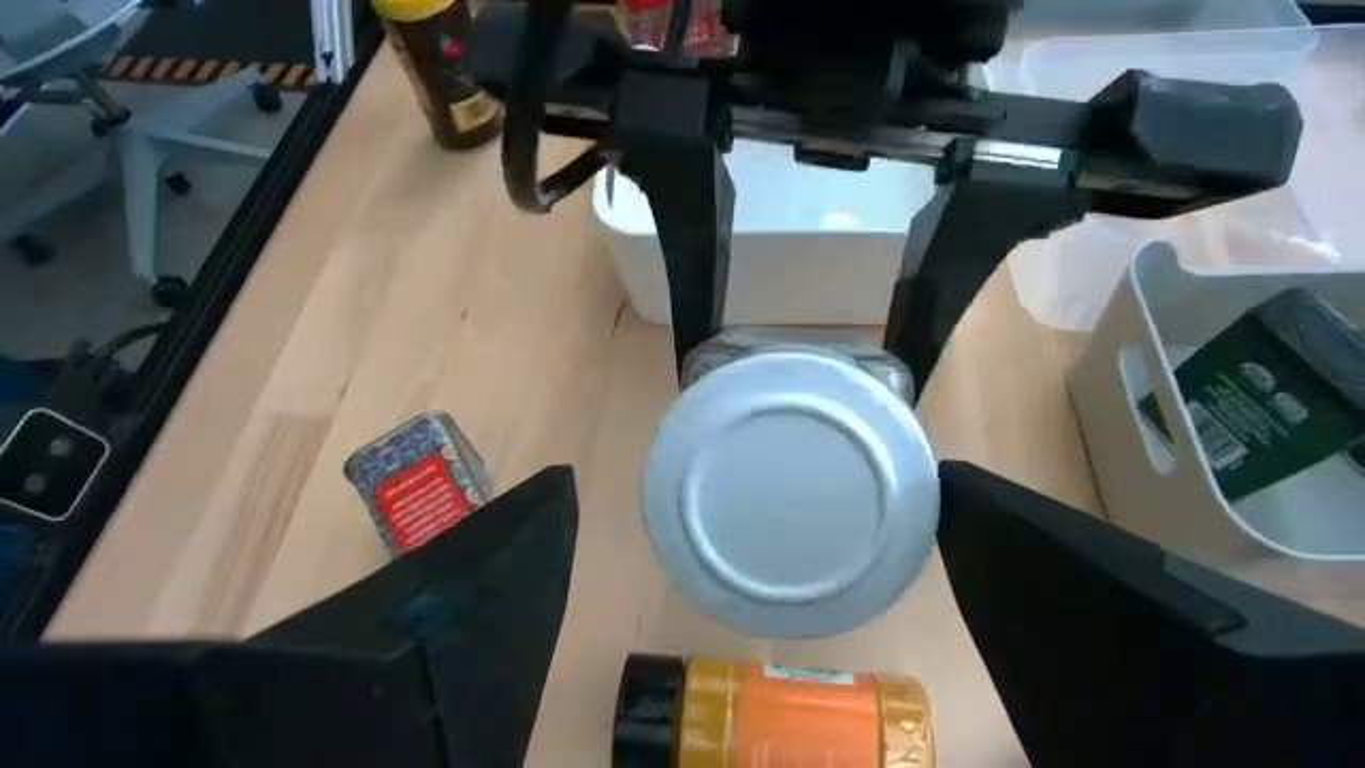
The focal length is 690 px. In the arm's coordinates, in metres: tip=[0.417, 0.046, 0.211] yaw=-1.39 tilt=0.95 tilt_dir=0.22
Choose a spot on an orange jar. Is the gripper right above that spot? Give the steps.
Orange jar: pixel (779, 715)
Going straight down, the gripper lands at: (748, 500)
Error right in the picture ≈ 0.016 m
Error up in the picture ≈ -0.008 m
Picture right, in the arm's axes = (cos(yaw), sin(yaw)) = (cos(-1.39), sin(-1.39)) = (0.180, -0.984)
Picture up, in the arm's axes = (-sin(yaw), cos(yaw)) = (0.984, 0.180)
Move = error right · picture right + error up · picture up = 0.016 · (0.180, -0.984) + (-0.008) · (0.984, 0.180) = (-0.005, -0.017) m
Target = tip + move = (0.417, 0.046) + (-0.005, -0.017) = (0.412, 0.029) m
Distance to move = √((-0.005)² + (-0.017)²) = 0.018 m
Lined up (within 0.02 m)? 0.018 < 0.02, so yes
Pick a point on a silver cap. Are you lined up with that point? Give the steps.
Silver cap: pixel (790, 496)
Going straight down, the gripper lands at: (748, 500)
Error right in the picture ≈ 0.007 m
Error up in the picture ≈ -0.003 m
Picture right, in the arm's axes = (cos(yaw), sin(yaw)) = (cos(-1.39), sin(-1.39)) = (0.180, -0.984)
Picture up, in the arm's axes = (-sin(yaw), cos(yaw)) = (0.984, 0.180)
Move = error right · picture right + error up · picture up = 0.007 · (0.180, -0.984) + (-0.003) · (0.984, 0.180) = (-0.002, -0.007) m
Target = tip + move = (0.417, 0.046) + (-0.002, -0.007) = (0.415, 0.039) m
Distance to move = √((-0.002)² + (-0.007)²) = 0.007 m
Lined up (within 0.02 m)? 0.007 < 0.02, so yes
